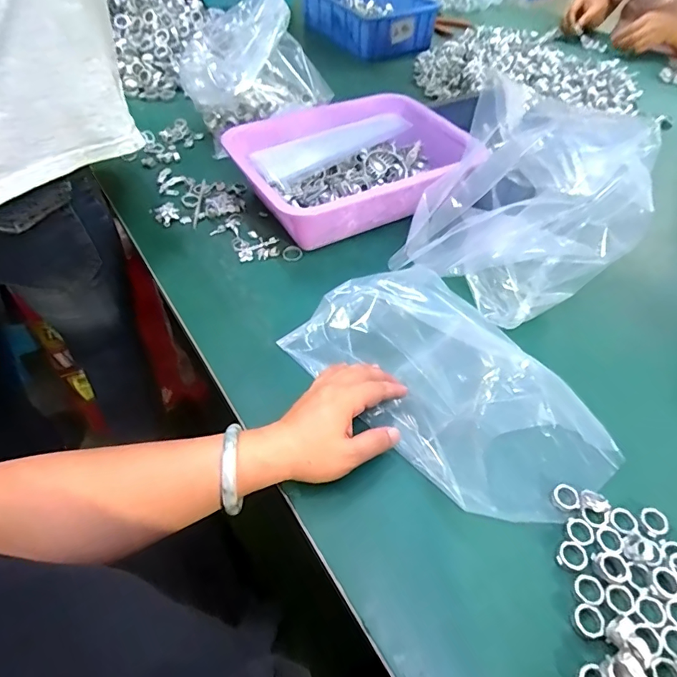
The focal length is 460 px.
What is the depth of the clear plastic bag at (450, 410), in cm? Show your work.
Edge pixels: (319, 303), (564, 519)
Physical size ≈ 30.3 cm
Apparent size = √((564 − 319)² + (519 − 303)²) = 327 px
Depth = focal length × physical size / apparent size = 460 × 30.3 / 327 = 42.6 cm
